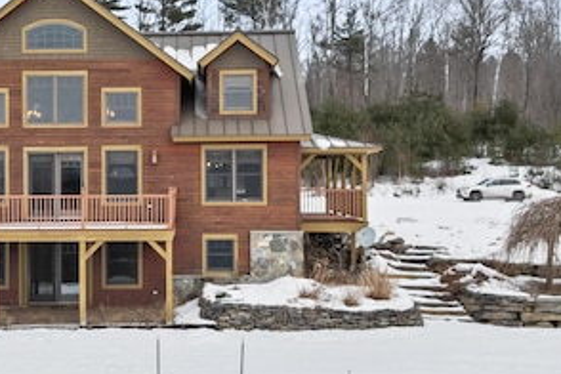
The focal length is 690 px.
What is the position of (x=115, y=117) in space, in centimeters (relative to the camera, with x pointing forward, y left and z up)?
(1852, 451, 190)

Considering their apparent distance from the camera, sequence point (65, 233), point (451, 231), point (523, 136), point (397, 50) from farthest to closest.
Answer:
point (397, 50) > point (523, 136) > point (451, 231) > point (65, 233)

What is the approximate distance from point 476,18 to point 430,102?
13.0 m

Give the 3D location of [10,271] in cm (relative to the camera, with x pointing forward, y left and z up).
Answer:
(1836, 743, -238)

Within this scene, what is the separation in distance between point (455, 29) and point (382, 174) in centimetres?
2364

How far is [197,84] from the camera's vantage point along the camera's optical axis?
1978 centimetres

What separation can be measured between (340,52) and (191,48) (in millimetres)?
29424

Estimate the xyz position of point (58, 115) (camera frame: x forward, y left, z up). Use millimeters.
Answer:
(18240, 6058, 1946)

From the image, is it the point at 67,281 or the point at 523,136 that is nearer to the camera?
the point at 67,281

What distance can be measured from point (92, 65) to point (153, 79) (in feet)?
5.64

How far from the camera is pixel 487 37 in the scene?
167ft

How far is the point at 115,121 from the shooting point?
18.5 metres

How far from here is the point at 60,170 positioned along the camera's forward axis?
18.4 m

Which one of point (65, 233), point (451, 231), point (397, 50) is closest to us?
point (65, 233)

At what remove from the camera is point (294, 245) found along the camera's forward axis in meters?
19.1

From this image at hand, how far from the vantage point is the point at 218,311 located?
1681 centimetres

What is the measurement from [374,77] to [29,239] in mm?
39525

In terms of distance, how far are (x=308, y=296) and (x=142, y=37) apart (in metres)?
8.14

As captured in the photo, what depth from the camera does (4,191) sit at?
18.0 meters

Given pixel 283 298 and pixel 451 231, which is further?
pixel 451 231

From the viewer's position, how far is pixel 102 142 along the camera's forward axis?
60.6 feet

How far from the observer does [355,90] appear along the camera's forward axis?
169 ft

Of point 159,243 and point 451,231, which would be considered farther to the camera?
point 451,231
